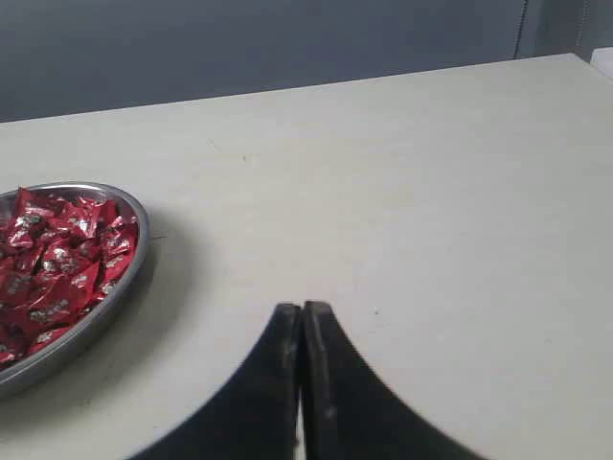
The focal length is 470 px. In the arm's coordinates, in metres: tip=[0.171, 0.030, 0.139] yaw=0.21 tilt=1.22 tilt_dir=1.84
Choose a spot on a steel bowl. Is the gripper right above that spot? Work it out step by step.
Steel bowl: pixel (127, 278)
Going straight down, the gripper lands: below the image
Gap right in the image: about -0.144 m
Gap up in the image: about 0.151 m
Image right, in the arm's axes = (cos(yaw), sin(yaw)) = (cos(0.21), sin(0.21)) = (0.978, 0.208)
Image up, in the arm's axes = (-sin(yaw), cos(yaw)) = (-0.208, 0.978)
Move = gap right * image right + gap up * image up = -0.144 * (0.978, 0.208) + 0.151 * (-0.208, 0.978) = (-0.172, 0.118) m
Goal = tip + move = (0.171, 0.030) + (-0.172, 0.118) = (-0.001, 0.148) m
Distance to move = sqrt((-0.172)^2 + 0.118^2) = 0.209 m
Lined up (within 0.02 m)? 0.209 >= 0.02, so no
